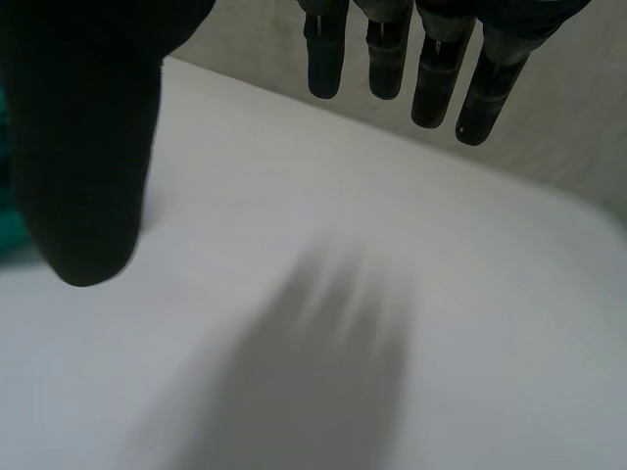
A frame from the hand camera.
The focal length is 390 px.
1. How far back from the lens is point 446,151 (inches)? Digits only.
26.8
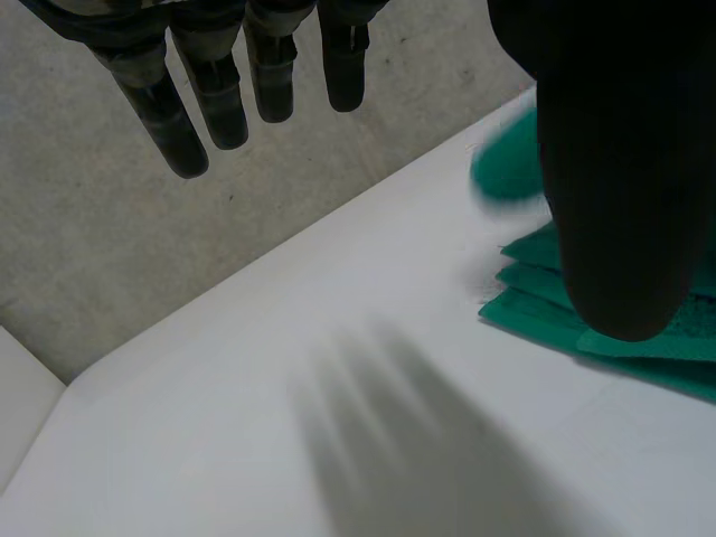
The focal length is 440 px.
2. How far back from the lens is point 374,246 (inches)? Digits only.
19.7
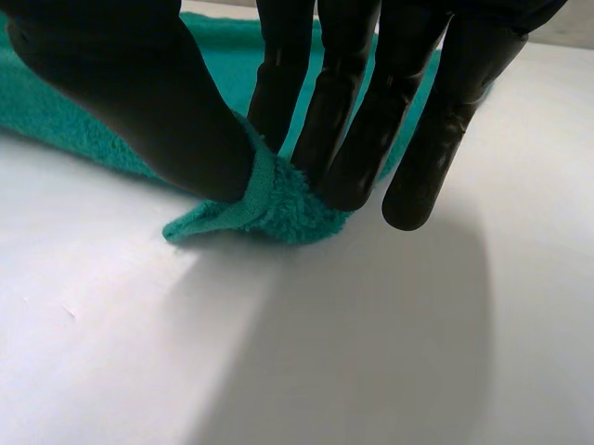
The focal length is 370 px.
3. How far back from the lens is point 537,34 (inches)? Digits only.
21.5
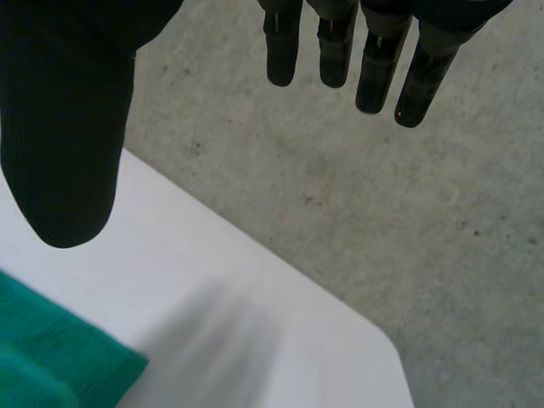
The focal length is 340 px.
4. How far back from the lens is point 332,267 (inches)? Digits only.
21.3
